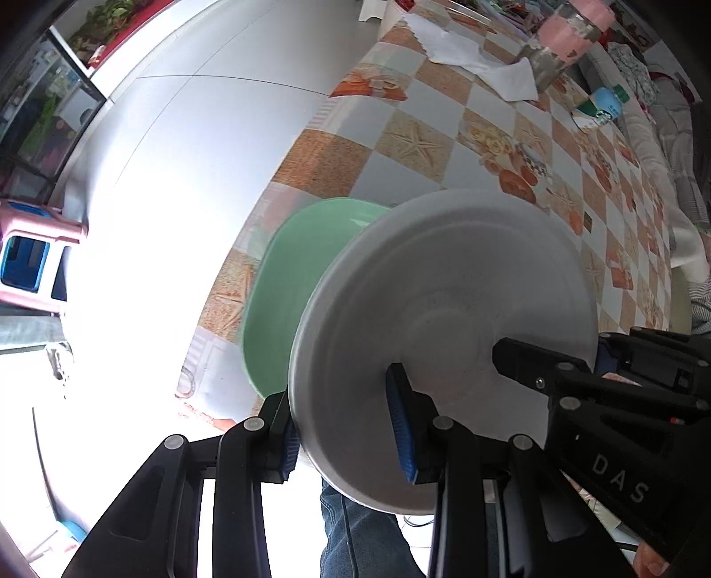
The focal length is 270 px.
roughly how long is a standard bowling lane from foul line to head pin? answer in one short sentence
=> it's about 18 metres, or 60 feet, long.
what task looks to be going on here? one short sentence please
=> someone seems to be moving a piece of tableware at the table with a gripper.
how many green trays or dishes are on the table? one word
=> one
Would you say the tilted white plate seen at (444, 337) sits under 30 centimetres away from the camera? True or false?
=> True
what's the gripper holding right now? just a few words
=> a round white plate or bowl
